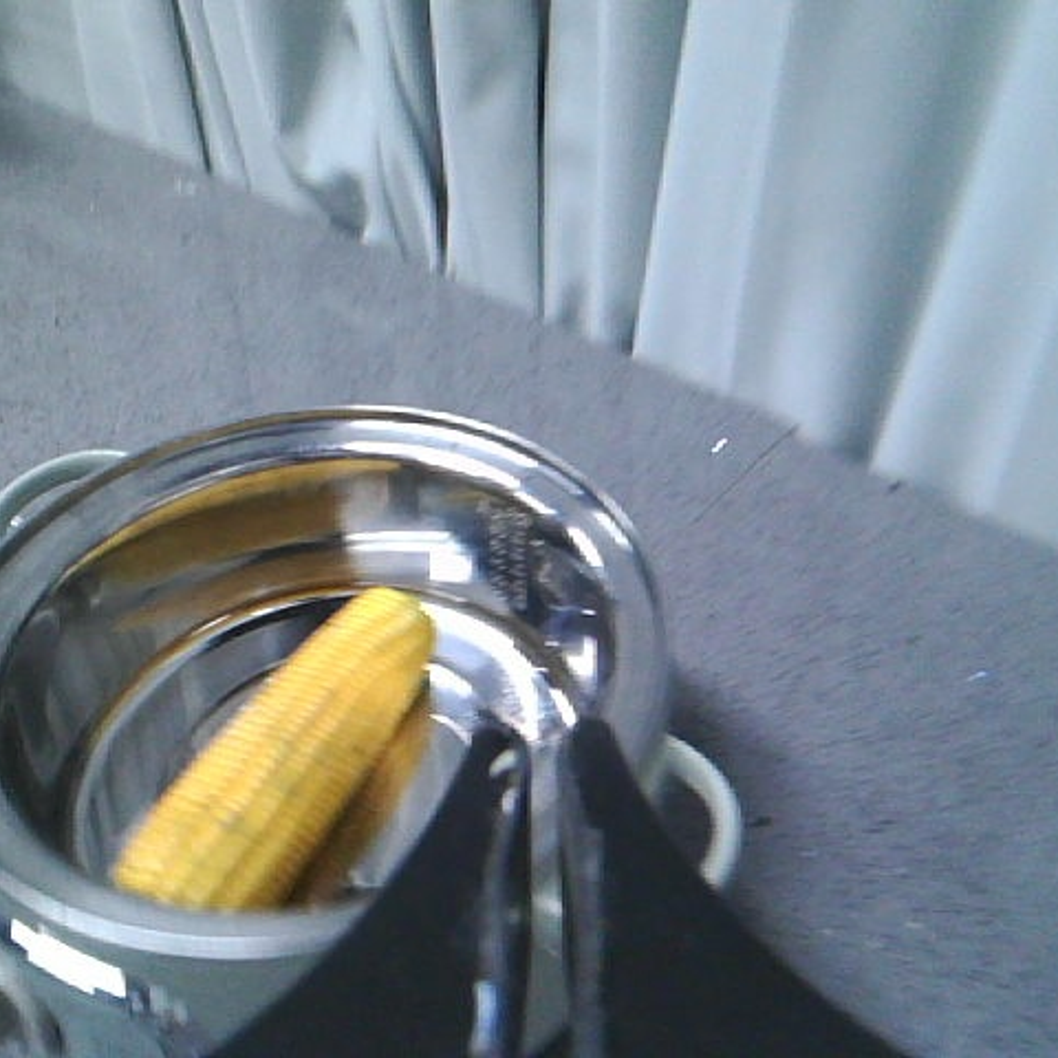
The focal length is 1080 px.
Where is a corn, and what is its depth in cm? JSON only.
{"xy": [225, 843], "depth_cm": 33.1}
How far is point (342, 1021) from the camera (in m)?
0.068
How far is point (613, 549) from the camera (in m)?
0.380
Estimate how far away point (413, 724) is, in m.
0.421
